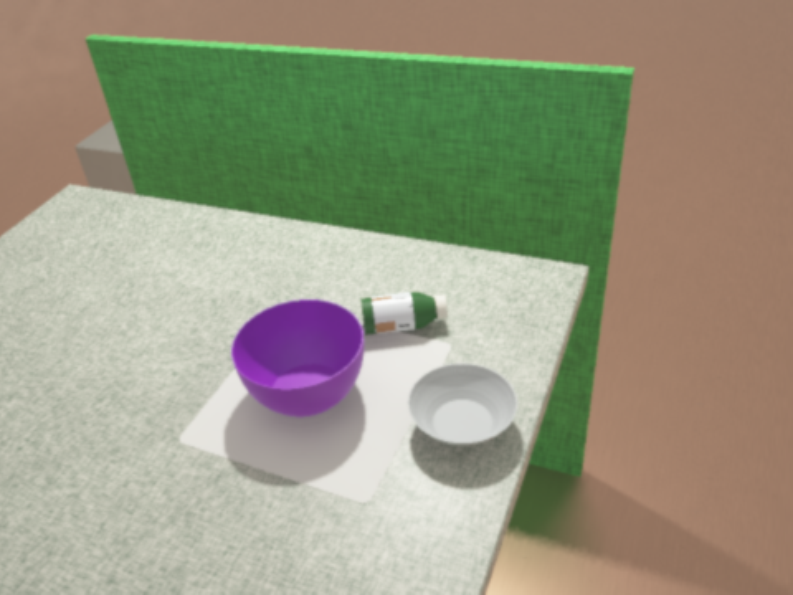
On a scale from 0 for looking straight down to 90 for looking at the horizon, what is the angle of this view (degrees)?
51 deg

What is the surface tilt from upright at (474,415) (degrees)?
90 deg

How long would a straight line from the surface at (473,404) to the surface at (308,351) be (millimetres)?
221 mm

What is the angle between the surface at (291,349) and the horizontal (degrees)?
55 deg

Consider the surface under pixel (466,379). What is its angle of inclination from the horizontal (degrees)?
52 deg

